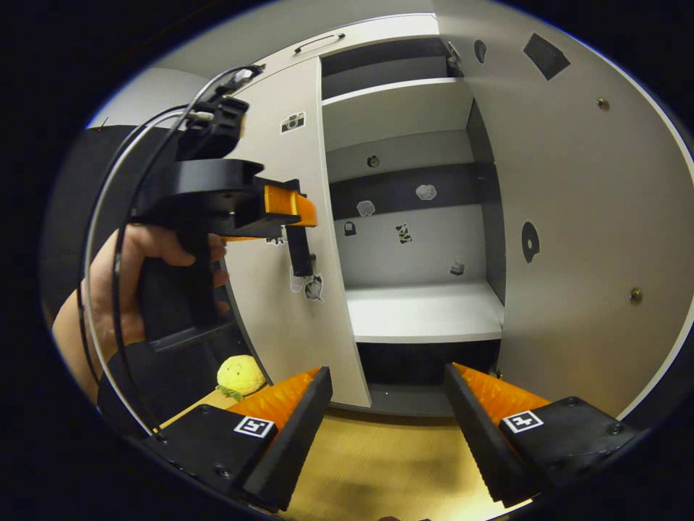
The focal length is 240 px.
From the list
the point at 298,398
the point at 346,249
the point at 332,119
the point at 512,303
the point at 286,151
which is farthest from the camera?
the point at 346,249

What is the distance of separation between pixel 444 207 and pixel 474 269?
0.196 meters

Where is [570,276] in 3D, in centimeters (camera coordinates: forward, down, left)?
(9.6, 1.1, -14.1)

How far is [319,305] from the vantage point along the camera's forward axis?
35.6 centimetres

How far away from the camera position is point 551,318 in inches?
4.73

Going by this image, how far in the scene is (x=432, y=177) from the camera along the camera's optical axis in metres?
0.510

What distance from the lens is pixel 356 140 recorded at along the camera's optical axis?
53.9 centimetres

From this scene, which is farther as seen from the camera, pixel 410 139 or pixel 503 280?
pixel 410 139

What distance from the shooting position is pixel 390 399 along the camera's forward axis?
1.317 feet

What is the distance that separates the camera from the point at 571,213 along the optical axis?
0.088 meters

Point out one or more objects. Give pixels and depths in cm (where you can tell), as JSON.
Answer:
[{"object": "shoe cabinet", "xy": [426, 401], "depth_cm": 36.9}, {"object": "floor", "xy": [382, 463]}, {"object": "yellow plush toy", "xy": [241, 376], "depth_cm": 60.2}]

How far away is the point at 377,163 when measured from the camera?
555mm

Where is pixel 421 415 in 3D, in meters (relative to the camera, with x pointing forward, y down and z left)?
(0.339, 0.345, -0.130)

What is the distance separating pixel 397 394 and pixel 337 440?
0.215m

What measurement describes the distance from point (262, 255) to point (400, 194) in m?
0.374

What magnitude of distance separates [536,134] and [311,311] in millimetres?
383

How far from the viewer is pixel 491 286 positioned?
0.441 m

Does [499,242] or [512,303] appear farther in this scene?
[499,242]
